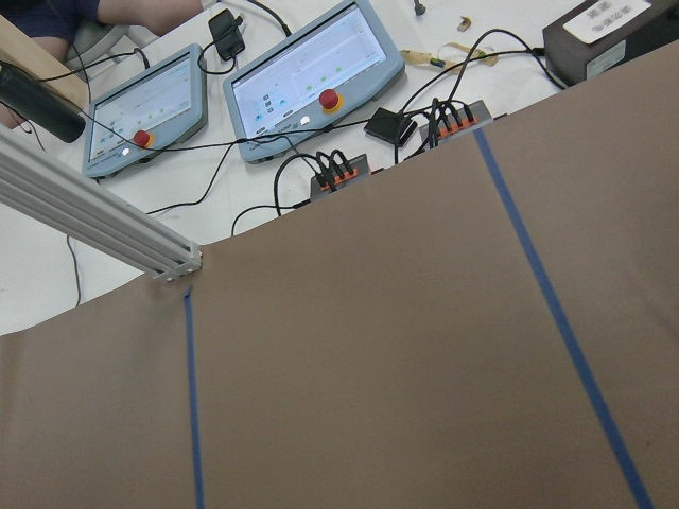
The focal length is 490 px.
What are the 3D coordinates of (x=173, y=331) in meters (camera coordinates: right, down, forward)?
(-0.209, 0.098, 0.611)

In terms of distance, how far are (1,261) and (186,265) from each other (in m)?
0.670

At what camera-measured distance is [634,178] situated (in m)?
0.449

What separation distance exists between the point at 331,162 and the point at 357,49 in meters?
0.239

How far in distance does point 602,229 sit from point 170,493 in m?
0.510

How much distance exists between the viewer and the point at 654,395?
1.241 ft

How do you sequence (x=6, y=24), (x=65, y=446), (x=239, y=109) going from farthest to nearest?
(x=6, y=24) > (x=239, y=109) > (x=65, y=446)

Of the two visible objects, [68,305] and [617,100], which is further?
[68,305]

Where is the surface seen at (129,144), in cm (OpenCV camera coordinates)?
(-40.3, -20.7, 93.8)

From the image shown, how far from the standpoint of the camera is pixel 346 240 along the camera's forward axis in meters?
0.556

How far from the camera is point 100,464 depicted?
22.77 inches

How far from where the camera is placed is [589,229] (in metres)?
0.448

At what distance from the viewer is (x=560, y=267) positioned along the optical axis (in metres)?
0.445

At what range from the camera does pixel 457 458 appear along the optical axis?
16.53 inches

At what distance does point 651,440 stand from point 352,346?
264 millimetres

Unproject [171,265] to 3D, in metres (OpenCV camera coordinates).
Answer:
(-0.210, 0.016, 0.607)

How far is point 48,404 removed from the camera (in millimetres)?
655

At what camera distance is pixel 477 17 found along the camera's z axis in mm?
739

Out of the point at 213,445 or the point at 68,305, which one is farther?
the point at 68,305

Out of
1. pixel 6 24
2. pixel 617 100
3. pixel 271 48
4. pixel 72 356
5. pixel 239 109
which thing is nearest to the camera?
pixel 617 100

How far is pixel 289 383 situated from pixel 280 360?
0.029 meters

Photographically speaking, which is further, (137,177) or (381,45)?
(137,177)

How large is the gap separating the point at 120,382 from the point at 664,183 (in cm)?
63.4
